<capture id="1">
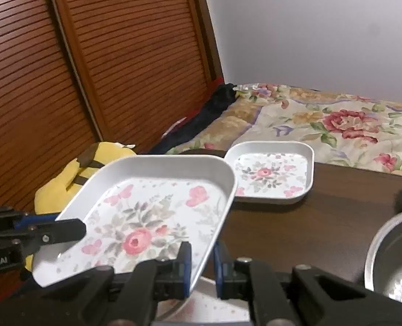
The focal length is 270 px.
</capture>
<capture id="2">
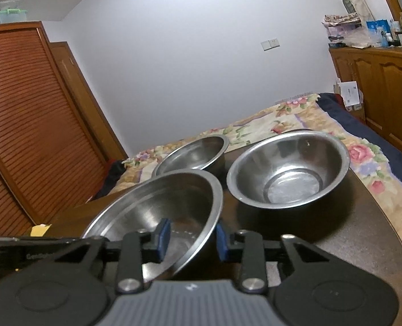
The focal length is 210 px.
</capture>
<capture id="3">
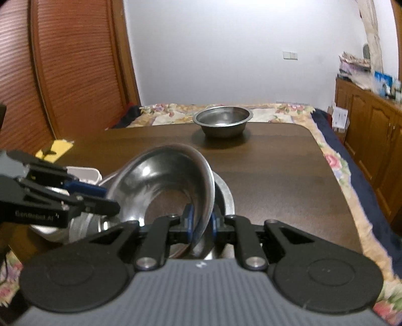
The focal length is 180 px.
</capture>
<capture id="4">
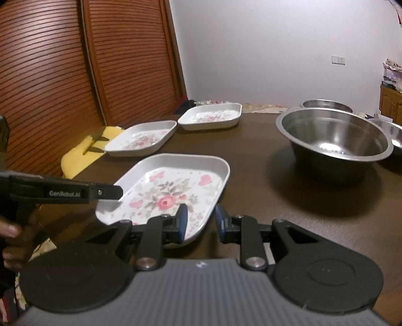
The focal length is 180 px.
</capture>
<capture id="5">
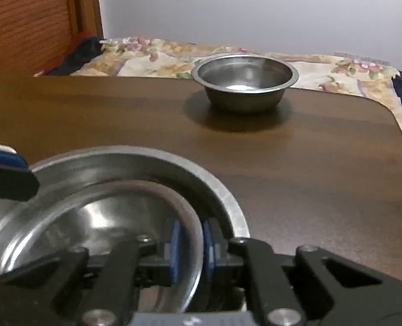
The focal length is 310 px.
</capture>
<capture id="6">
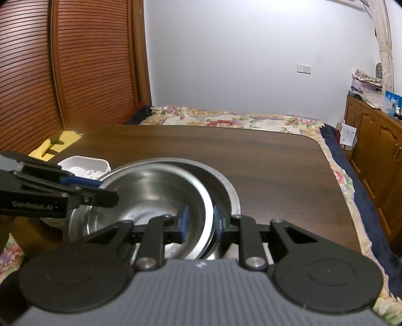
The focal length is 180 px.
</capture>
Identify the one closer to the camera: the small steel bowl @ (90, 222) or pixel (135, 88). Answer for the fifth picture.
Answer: The small steel bowl @ (90, 222).
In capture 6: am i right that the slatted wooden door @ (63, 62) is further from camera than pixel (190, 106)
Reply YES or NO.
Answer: NO.
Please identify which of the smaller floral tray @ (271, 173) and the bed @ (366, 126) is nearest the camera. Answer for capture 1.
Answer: The smaller floral tray.
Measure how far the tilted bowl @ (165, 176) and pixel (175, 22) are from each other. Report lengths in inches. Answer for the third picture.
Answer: 86.5 in.
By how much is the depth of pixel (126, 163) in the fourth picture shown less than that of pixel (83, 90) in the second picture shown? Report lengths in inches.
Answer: 62.9 in.
